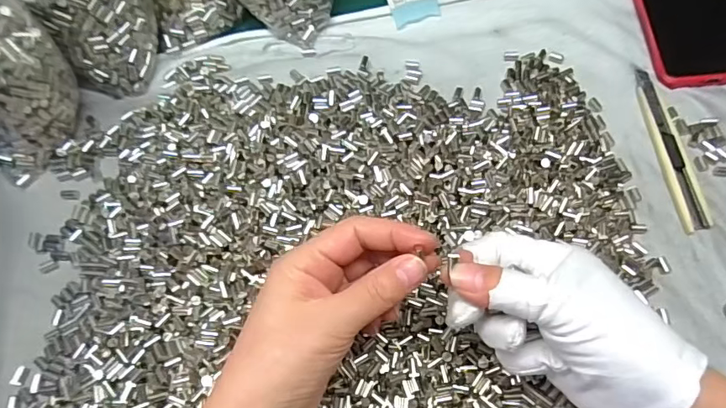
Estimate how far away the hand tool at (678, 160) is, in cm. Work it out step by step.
Edge pixels: (640, 70), (699, 230)
Actual span across the line of sight ~ 12.5 cm
Span in pixels = sqrt((699 - 640)**2 + (230 - 70)**2) = 171 px
Focal length ~ 490 px
Distance = focal length * actual span / span in pixels = 490 * 12.5 / 171 = 35.8 cm
